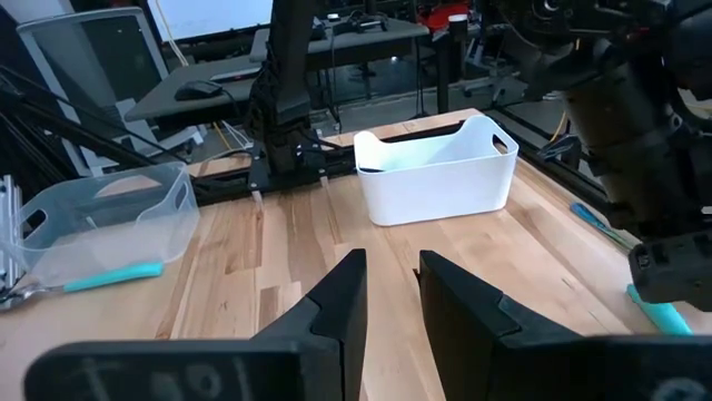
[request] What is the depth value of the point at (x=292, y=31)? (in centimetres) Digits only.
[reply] 42.4
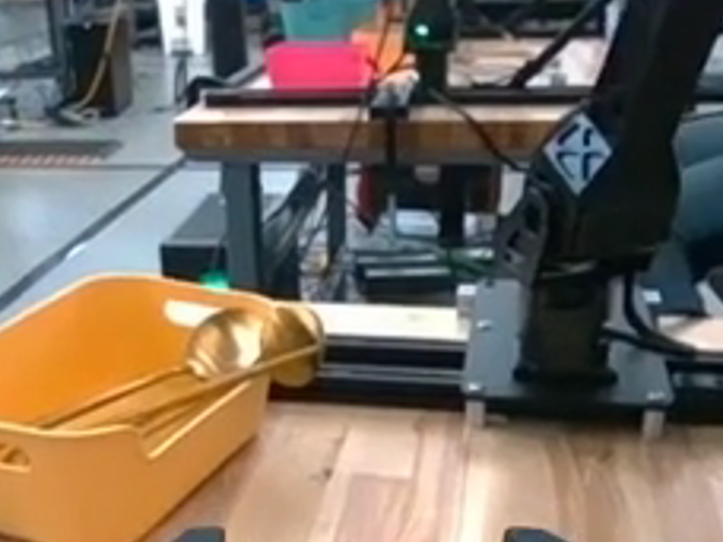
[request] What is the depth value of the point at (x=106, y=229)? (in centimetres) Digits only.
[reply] 387.0
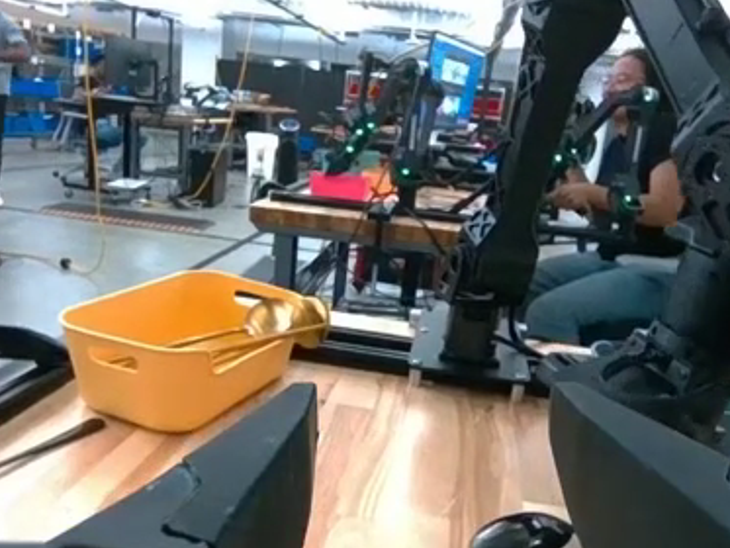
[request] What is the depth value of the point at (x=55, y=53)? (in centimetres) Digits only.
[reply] 541.9
